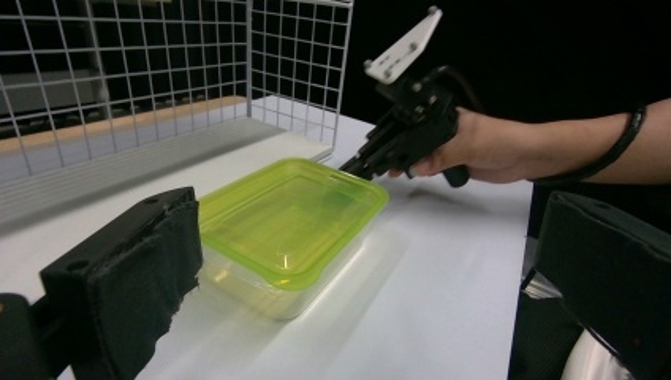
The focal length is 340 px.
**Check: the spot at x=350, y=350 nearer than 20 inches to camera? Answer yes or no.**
yes

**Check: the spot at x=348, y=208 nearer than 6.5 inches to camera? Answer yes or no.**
no

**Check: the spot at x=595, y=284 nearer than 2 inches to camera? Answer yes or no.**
no

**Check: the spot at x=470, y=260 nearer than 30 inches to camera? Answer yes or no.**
yes

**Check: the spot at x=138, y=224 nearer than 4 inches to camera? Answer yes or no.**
yes

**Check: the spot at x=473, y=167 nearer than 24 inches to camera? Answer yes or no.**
yes

